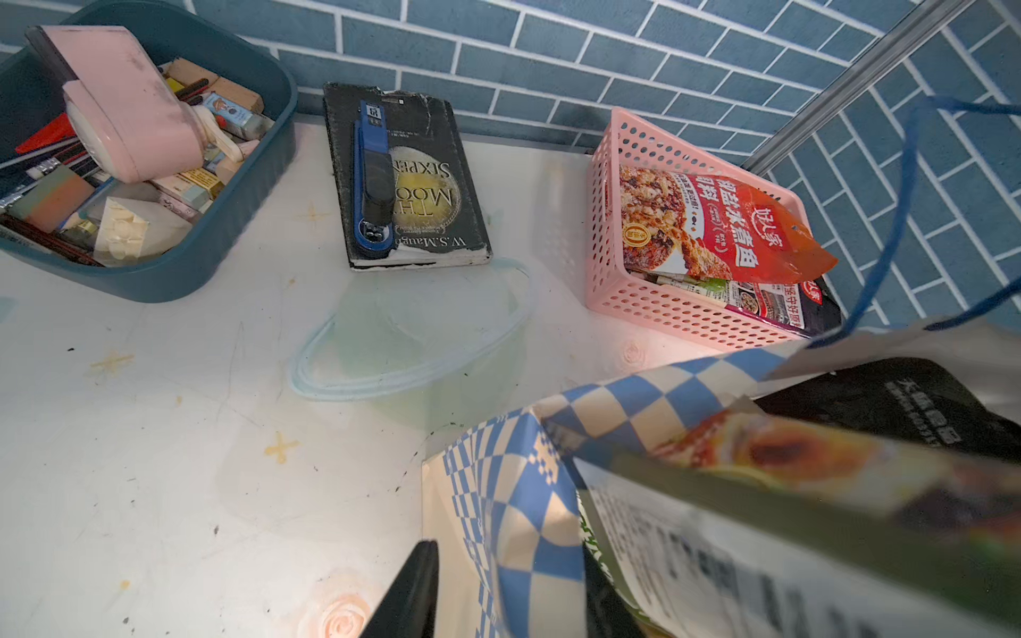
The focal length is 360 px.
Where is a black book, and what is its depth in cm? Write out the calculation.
Pixel: (441, 235)
Opposite edges: (336, 184), (466, 163)
Size in pixels = √((466 - 336)² + (184 - 163)²) = 132 px
Real size ≈ 14.5 cm
Depth = focal length × real size / size in pixels = 360 × 14.5 / 132 = 39.5 cm
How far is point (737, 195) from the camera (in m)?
0.473
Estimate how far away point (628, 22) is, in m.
0.412
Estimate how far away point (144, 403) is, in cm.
26.3
